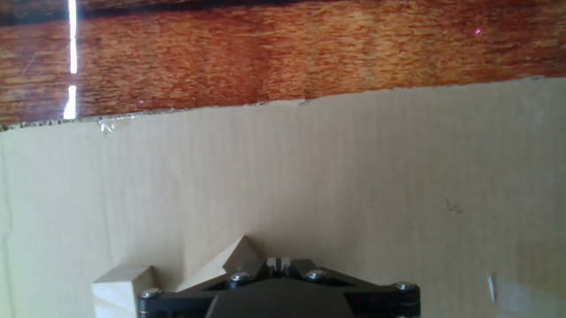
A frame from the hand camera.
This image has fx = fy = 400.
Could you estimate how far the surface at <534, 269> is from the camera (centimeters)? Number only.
26.5

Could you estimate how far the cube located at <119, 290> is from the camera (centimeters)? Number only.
26.5

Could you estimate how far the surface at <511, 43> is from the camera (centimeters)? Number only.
26.1

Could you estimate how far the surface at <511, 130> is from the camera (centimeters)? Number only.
26.0

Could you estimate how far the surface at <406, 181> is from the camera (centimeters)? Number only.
26.9

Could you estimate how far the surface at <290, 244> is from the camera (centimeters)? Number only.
28.1

